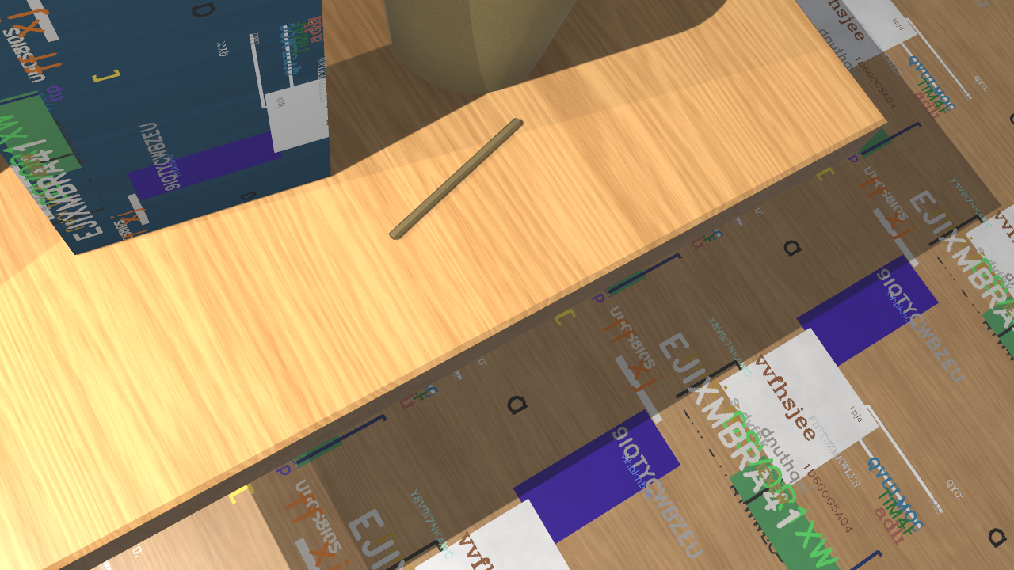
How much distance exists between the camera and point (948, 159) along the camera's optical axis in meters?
1.147

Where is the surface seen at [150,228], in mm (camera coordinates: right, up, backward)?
(-123, 19, -332)

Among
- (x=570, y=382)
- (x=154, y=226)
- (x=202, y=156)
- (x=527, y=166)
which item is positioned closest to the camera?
(x=202, y=156)

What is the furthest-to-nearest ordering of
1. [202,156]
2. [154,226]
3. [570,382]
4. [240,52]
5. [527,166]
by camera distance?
[570,382] → [527,166] → [154,226] → [202,156] → [240,52]

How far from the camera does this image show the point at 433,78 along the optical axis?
0.366m

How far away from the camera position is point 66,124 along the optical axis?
259 mm

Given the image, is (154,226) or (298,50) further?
(154,226)

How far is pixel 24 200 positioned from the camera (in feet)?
1.090

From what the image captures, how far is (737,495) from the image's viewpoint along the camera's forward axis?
38.10 inches

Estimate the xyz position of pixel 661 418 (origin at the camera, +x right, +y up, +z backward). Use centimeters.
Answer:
(15.8, -13.6, -98.4)

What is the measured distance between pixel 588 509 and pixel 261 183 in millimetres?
679

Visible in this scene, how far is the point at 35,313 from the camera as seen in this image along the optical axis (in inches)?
12.59

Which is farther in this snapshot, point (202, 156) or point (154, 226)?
point (154, 226)

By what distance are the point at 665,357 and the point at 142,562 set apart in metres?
0.541

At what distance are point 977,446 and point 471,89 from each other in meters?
0.870

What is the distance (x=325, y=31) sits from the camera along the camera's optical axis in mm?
373

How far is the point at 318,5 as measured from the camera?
0.842ft

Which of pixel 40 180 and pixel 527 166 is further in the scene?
pixel 527 166

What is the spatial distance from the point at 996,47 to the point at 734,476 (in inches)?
26.49

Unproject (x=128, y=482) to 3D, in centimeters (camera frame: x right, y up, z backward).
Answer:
(-12.0, -6.3, -30.6)

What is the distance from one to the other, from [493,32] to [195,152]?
105mm

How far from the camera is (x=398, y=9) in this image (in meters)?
0.333
